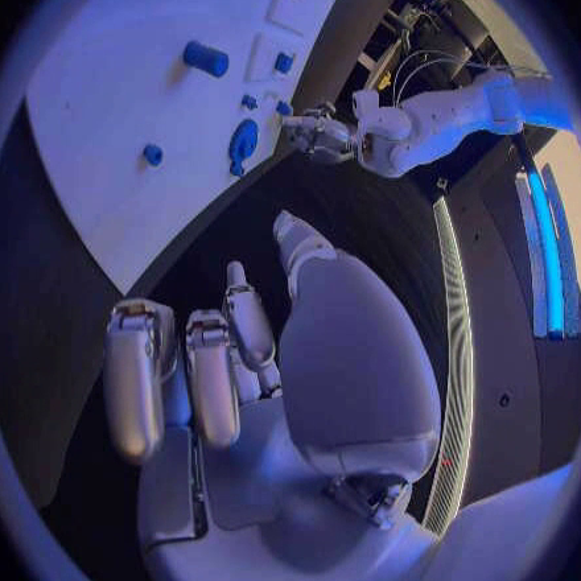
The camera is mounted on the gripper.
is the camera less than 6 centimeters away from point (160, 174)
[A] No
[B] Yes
[A]
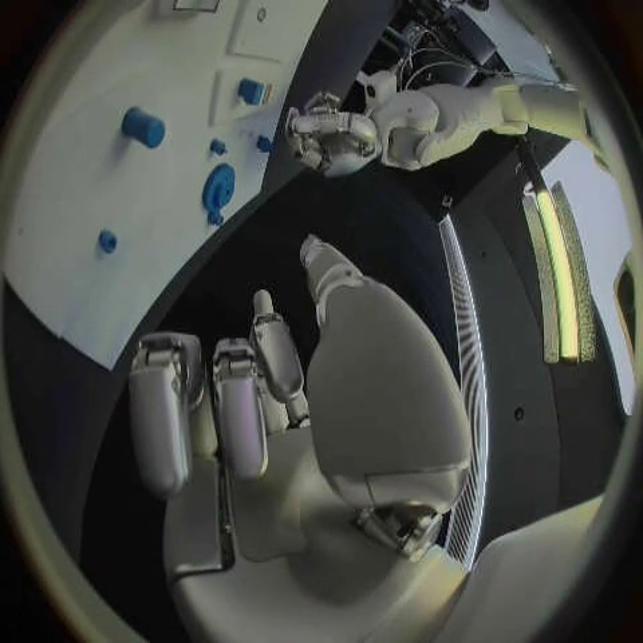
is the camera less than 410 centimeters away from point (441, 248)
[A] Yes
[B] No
[A]
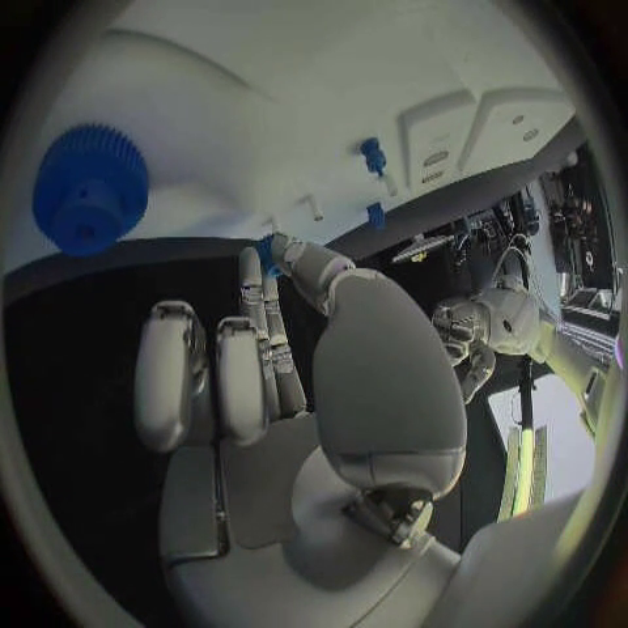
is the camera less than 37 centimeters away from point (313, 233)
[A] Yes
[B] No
[A]
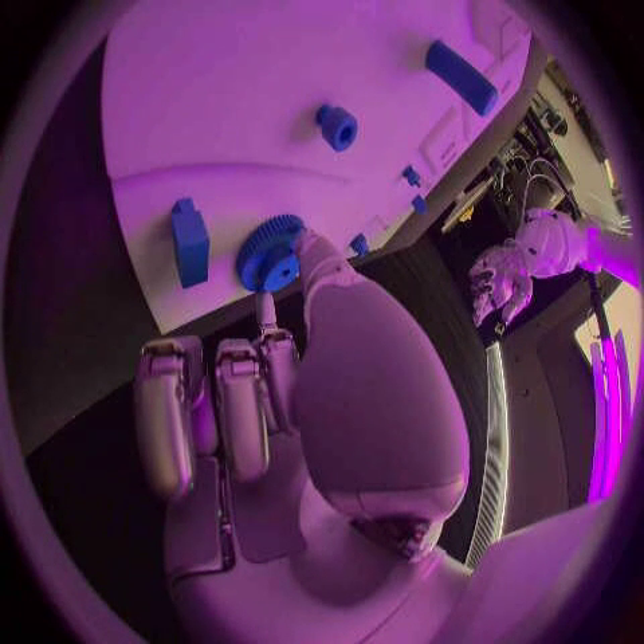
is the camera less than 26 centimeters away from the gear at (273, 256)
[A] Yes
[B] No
[A]
